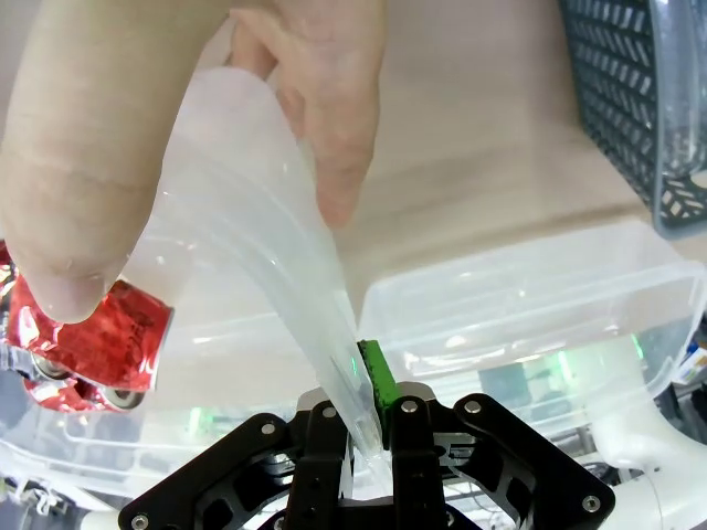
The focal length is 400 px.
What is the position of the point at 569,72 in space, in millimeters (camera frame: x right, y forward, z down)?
(157, 236, -146)

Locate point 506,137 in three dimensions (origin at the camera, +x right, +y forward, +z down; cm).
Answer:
(11.4, 27.4, -10.2)

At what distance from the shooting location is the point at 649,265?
346mm

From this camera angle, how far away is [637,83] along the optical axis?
0.15 metres

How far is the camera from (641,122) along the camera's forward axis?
163mm

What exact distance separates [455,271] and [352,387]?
26.4 centimetres

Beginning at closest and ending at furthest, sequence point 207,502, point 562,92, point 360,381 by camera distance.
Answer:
1. point 207,502
2. point 360,381
3. point 562,92

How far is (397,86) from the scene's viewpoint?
25.5 cm

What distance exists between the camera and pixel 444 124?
27.1cm

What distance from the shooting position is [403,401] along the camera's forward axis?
0.367 ft

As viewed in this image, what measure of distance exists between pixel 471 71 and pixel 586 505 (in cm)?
26.1

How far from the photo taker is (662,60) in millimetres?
119

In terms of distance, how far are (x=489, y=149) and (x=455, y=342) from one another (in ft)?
0.72

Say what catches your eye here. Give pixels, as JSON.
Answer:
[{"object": "crushed red can", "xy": [93, 343]}]

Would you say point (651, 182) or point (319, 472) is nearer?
point (319, 472)

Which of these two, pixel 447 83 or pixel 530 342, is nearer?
pixel 447 83

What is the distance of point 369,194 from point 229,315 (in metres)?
0.19

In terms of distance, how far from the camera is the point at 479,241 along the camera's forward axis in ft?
1.10
